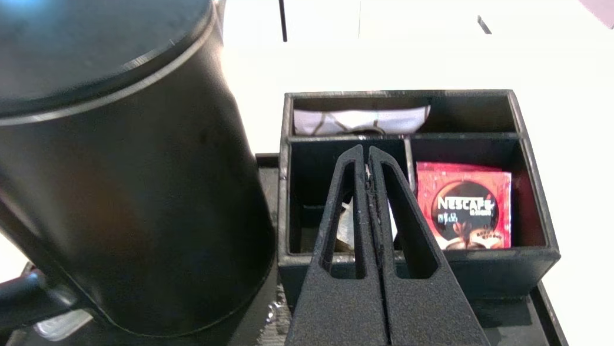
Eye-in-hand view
Question: From this vantage point, how far off is the spot at <579, 214>? Report lengths in inches.
Answer: 11.8 inches

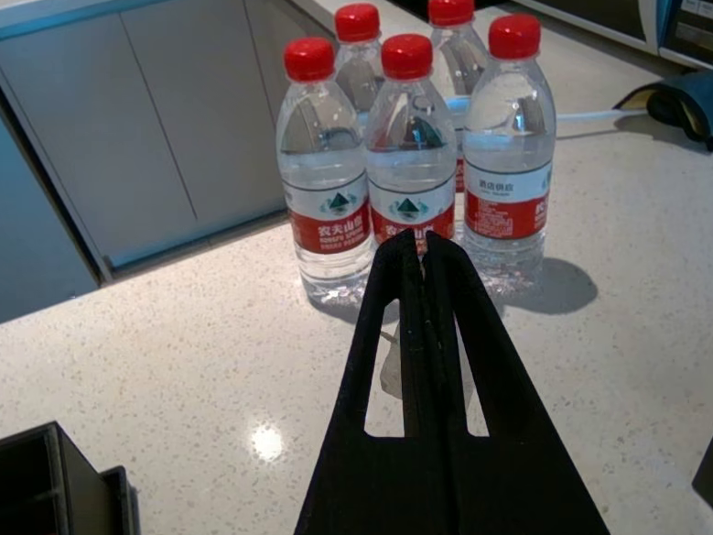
Question: From this vantage point, how far off is the spot at <265, 140>? Report lengths in inches.
Answer: 68.0 inches

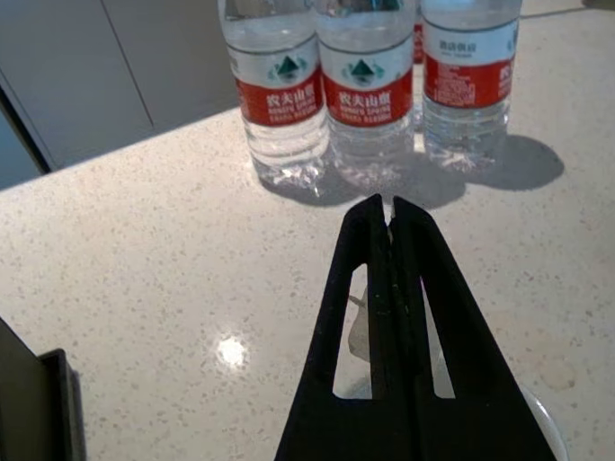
Question: From this vantage point, how far off is the spot at <489, 270>? Report lengths in inches.
Answer: 14.6 inches

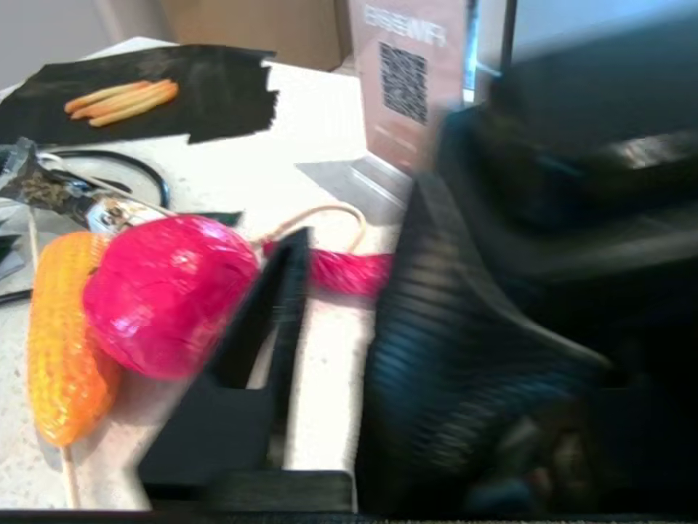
Question: From this vantage point, how far off is the spot at <145, 245>? Report lengths in inches.
Answer: 8.4 inches

